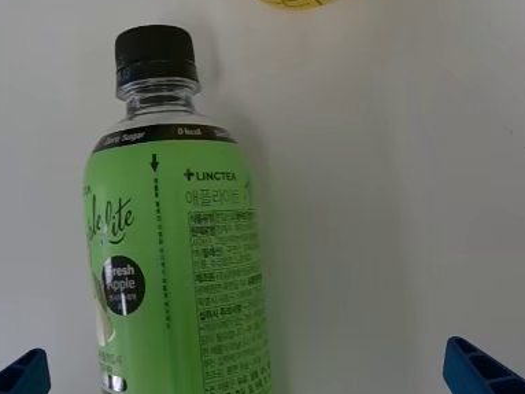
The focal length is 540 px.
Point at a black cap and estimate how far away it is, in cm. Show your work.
Pixel: (145, 51)
Opposite edges: (115, 59), (193, 51)
Span in the image = sqrt((193 - 115)**2 + (59 - 51)**2) = 78 px
Physical span ~ 2.9 cm
Distance = focal length * physical span / span in the image = 540 * 2.9 / 78 = 20.1 cm
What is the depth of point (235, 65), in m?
0.230
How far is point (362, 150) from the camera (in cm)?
21.1
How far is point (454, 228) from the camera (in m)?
0.199
